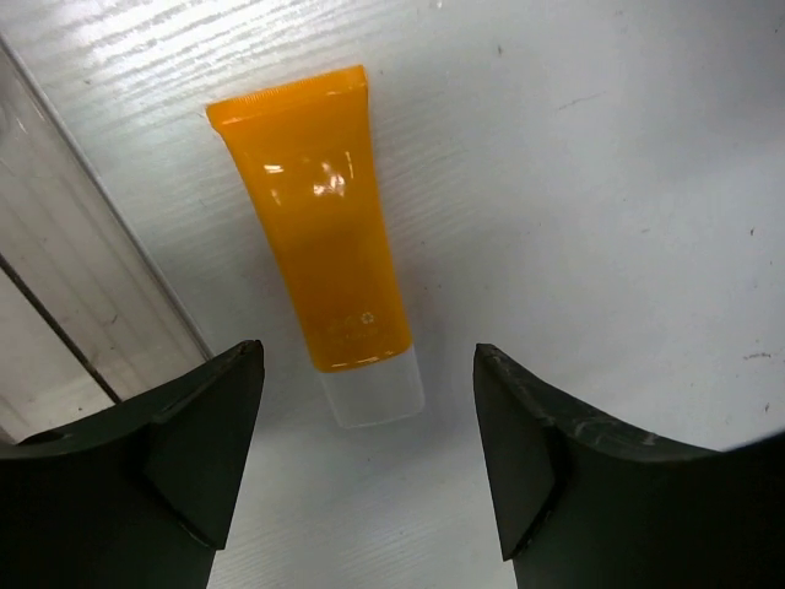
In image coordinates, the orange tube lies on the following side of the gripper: left.
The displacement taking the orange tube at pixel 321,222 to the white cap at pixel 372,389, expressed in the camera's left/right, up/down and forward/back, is 0.014 meters right, 0.054 meters down and 0.025 meters forward.
